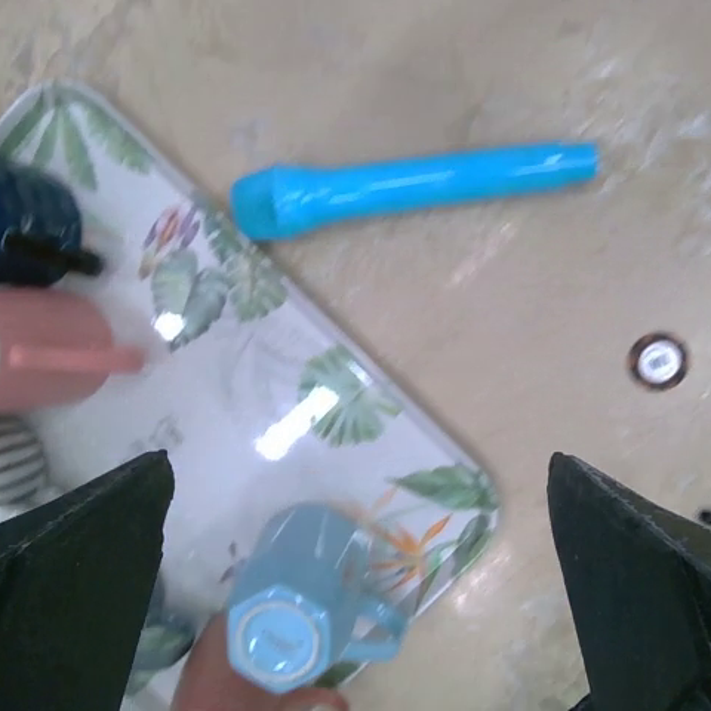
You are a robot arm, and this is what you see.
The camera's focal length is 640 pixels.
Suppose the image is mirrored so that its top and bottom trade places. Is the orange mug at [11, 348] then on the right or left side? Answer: left
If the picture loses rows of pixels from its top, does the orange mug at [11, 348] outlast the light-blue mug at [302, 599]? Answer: no
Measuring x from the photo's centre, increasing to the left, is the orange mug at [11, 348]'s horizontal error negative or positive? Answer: positive
